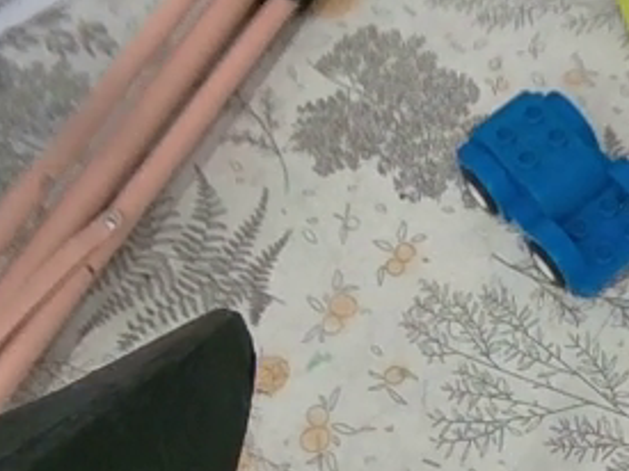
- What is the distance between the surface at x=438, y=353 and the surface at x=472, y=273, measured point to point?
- Looks like 40 mm.
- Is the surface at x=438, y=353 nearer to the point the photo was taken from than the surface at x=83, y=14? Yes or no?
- yes
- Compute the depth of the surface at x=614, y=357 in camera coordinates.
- Approximately 401 mm.
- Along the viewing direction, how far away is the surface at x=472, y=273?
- 441 mm from the camera.
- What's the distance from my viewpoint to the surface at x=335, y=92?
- Close to 512 mm.
